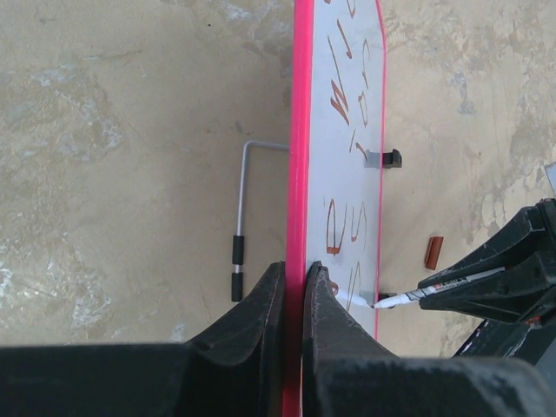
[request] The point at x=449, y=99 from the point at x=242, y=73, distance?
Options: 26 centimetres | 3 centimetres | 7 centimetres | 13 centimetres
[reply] 26 centimetres
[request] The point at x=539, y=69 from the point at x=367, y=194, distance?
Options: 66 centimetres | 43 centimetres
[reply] 43 centimetres
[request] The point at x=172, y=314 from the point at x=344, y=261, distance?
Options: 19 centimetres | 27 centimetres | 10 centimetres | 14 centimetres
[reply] 19 centimetres
